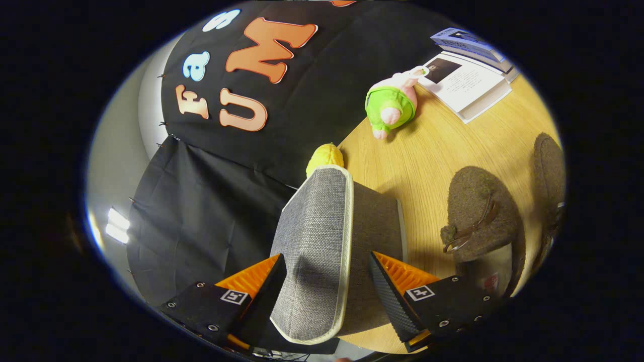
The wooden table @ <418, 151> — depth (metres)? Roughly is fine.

About 0.30 metres

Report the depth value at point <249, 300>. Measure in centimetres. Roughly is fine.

About 7 centimetres

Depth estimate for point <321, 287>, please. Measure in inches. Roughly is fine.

About 5 inches

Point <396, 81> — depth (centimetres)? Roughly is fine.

About 26 centimetres

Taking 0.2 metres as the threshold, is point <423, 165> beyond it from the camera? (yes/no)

Yes

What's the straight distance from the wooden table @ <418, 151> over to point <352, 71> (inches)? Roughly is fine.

About 18 inches

